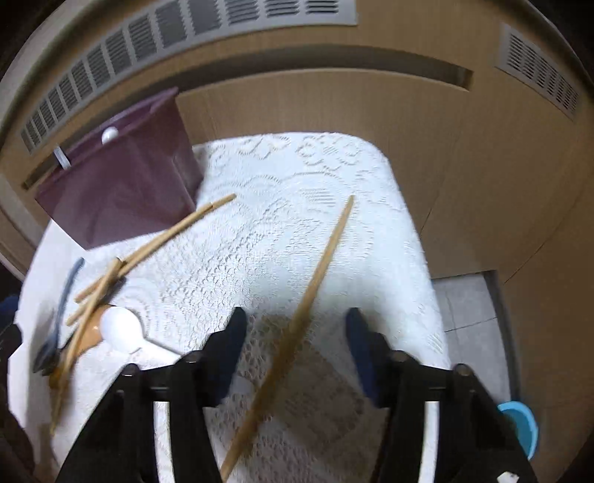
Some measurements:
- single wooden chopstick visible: yes
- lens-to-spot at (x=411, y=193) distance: 31.5 centimeters
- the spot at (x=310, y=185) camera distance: 19.7 centimeters
